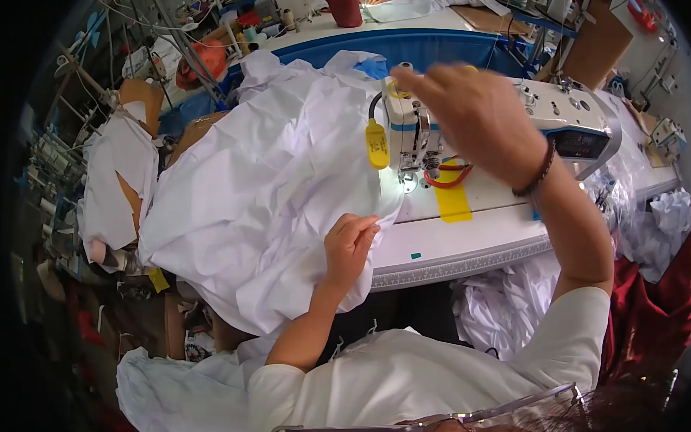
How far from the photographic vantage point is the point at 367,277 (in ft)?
1.24

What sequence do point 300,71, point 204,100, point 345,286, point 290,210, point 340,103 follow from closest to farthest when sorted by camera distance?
1. point 345,286
2. point 290,210
3. point 340,103
4. point 300,71
5. point 204,100

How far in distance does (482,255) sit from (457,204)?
0.362 ft

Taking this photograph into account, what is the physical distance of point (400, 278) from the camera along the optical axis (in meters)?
0.41

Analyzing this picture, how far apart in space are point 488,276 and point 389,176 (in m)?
0.46

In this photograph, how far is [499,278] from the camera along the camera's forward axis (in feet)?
1.92

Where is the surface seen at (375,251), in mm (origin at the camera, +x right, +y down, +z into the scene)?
(55, 65, 424)

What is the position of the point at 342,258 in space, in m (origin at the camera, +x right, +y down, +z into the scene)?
(-0.004, 0.059, 0.326)

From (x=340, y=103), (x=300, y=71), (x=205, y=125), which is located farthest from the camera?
(x=205, y=125)

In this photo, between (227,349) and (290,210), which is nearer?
(290,210)

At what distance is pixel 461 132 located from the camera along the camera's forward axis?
0.457ft

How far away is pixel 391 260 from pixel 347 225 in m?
0.14

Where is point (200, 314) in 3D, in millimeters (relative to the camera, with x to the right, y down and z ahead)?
(-529, 349, 675)

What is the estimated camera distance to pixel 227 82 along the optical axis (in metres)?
0.80

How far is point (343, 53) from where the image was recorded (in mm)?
640

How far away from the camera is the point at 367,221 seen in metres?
0.32

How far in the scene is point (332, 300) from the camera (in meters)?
0.35

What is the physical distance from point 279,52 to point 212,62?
303 mm

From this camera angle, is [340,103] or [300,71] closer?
[340,103]

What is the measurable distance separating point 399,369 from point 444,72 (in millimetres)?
317

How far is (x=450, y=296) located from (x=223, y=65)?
1299 millimetres

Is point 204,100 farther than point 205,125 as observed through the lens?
Yes

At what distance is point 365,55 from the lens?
658 mm
